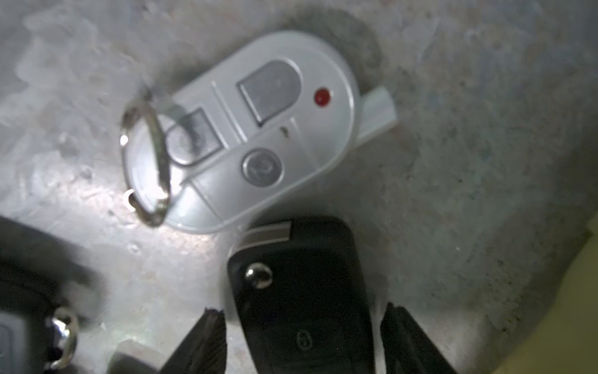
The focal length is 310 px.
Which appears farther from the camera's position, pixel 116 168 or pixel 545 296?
pixel 545 296

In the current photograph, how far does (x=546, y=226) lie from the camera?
0.096 meters

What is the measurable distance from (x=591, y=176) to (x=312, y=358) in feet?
0.310

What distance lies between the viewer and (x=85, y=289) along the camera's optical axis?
0.092 metres

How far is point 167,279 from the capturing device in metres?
0.092

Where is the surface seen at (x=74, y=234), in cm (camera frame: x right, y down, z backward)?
(-6.4, 1.3, -8.6)

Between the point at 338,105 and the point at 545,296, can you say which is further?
the point at 545,296

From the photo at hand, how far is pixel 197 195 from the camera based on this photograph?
0.259 feet

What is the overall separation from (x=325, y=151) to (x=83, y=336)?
0.310 ft

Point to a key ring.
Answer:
(144, 160)

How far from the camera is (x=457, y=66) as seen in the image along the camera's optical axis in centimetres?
7.9

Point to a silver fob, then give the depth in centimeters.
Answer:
(251, 135), 7.5 centimeters

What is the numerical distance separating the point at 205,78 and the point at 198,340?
0.206ft

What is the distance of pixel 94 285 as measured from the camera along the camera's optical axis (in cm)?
9.1

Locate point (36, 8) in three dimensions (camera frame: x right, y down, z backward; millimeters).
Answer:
(-59, -38, -70)

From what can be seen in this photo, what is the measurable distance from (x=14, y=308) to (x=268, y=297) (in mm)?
68

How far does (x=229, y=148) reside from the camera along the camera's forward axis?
76mm

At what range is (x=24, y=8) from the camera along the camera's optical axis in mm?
69
